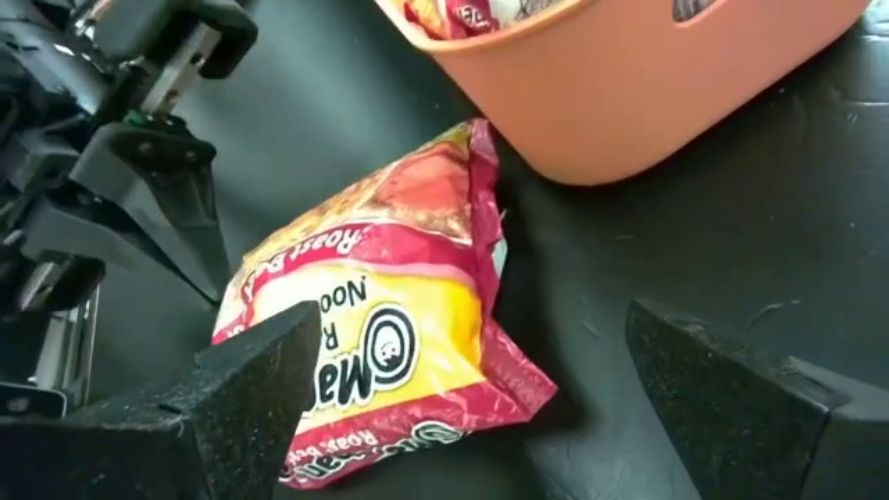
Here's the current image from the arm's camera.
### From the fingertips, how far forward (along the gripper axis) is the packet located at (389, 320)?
I'd say 1.8 cm.

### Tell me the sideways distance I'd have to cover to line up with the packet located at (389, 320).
Roughly 2.5 cm left for the packet located at (389, 320).

